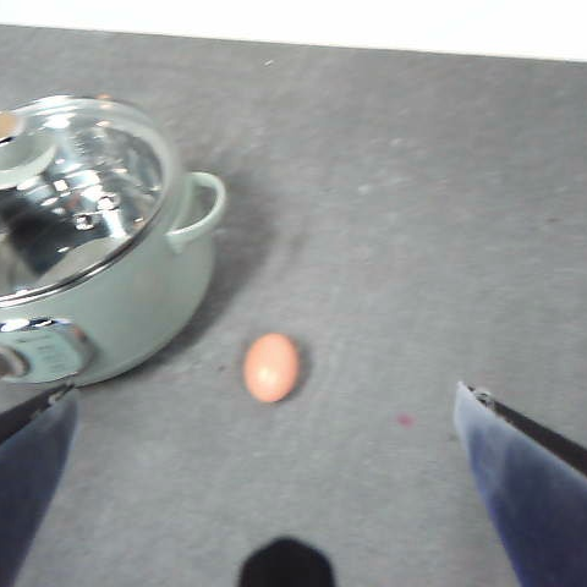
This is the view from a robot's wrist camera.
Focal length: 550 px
How much more must the gripper move forward for its fingers to be level with the brown egg @ <272, 366>? Reply in plain English.
26.5 cm ahead.
If the gripper were to line up with the lid @ <38, 195>, would it shift left or right? Reply in plain English.
Left, judging by the image.
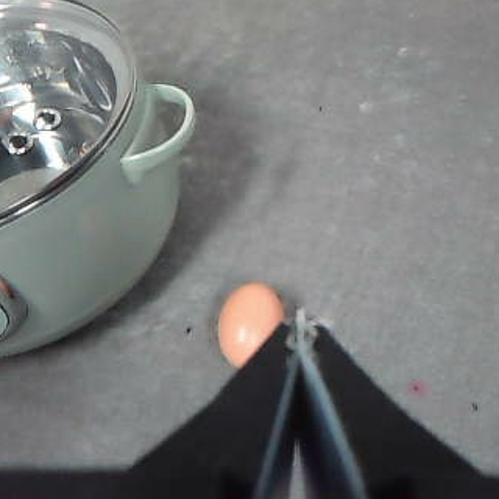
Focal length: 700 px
How much more must the gripper move forward for its fingers to be level with the egg @ <251, 314>? Reply in plain English.
27.2 cm ahead.
If the gripper were to line up with the egg @ <251, 314>, would it shift left or right? Reply in plain English.
Left, judging by the image.
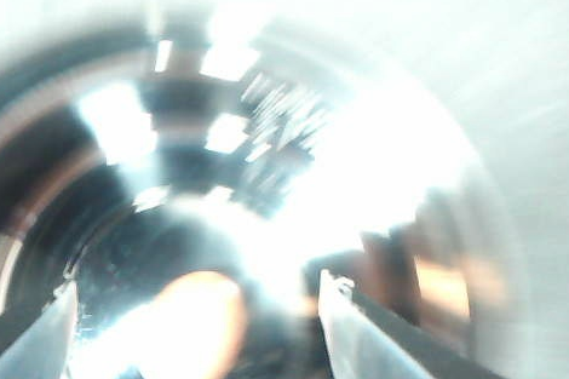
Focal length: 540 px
How much more must the gripper move forward for its fingers to be level with the brown egg @ <196, 319>? Reply in plain English.
11.3 cm ahead.
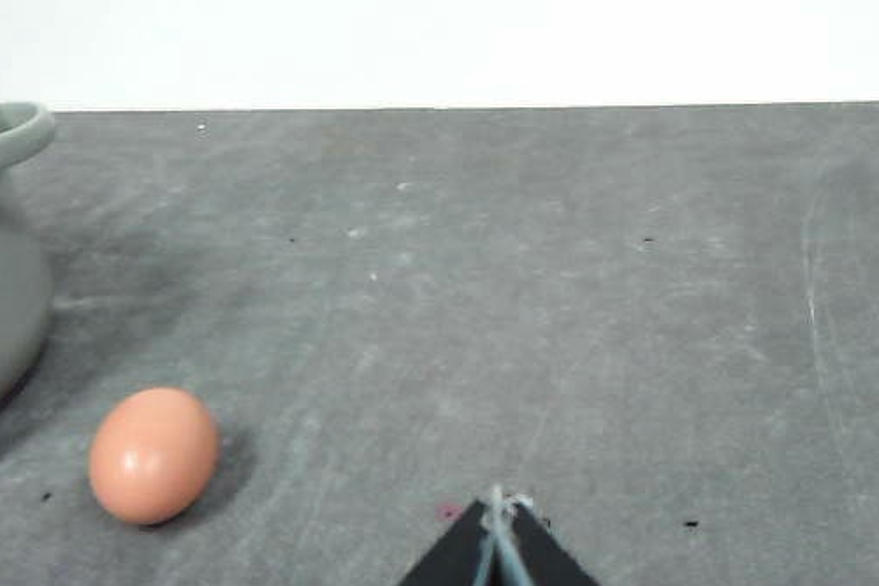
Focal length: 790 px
How much more must the gripper move forward for its fingers to be level with the egg @ <152, 458>? Reply in plain English.
13.2 cm ahead.
